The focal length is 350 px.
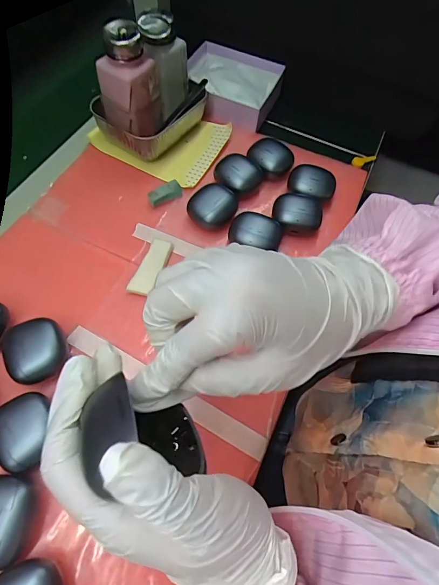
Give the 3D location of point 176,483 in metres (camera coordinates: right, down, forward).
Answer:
(-0.016, 0.073, 0.132)

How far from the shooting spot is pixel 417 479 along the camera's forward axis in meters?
0.17

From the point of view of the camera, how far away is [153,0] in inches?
18.34

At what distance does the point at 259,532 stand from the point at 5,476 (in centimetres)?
20.6

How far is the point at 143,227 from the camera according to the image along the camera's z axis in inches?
15.75

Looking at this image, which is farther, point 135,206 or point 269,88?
point 269,88

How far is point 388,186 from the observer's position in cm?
98.0

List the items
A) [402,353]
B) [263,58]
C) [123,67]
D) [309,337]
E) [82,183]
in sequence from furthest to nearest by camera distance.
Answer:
1. [263,58]
2. [82,183]
3. [123,67]
4. [402,353]
5. [309,337]

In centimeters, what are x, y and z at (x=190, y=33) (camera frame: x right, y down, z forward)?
(-4.3, -38.4, 51.8)

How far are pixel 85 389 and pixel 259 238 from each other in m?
0.25

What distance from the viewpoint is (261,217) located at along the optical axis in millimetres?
387

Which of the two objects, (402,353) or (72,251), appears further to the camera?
(72,251)

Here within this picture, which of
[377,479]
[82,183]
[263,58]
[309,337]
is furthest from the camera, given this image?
[263,58]

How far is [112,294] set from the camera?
14.23 inches

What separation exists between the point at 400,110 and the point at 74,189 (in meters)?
0.53

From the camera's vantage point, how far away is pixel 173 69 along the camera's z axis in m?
0.41

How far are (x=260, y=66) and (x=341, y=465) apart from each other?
0.53 meters

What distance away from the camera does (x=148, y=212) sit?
0.41 meters

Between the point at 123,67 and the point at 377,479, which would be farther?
the point at 123,67

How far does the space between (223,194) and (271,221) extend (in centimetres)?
6.4

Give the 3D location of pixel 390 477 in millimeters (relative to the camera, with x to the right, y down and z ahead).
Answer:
(90, 97, 184)

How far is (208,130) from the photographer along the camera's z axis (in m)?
0.48

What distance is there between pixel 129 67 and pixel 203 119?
6.05 inches
